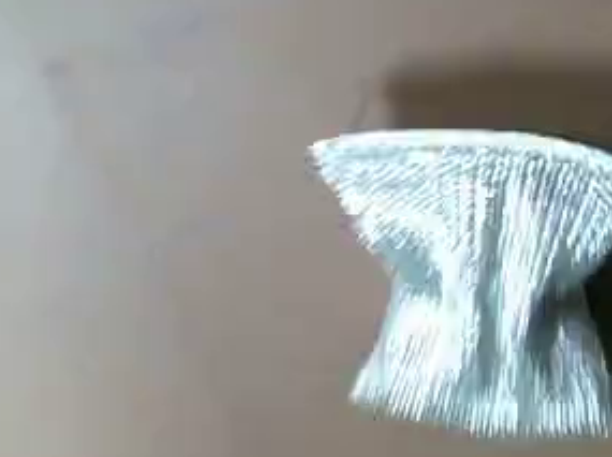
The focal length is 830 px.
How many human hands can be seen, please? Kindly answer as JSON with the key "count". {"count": 0}
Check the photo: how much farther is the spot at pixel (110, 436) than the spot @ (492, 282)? approximately 5.6 in
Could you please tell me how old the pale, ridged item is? Can't tell from the photo.
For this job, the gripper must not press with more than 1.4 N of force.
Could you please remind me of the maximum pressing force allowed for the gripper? 1.4 N
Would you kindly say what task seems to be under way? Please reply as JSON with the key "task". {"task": "unclear, possibly inspecting or reaching for a whitish object with a ridged or bristly surface"}
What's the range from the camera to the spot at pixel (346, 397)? approximately 13.3 in
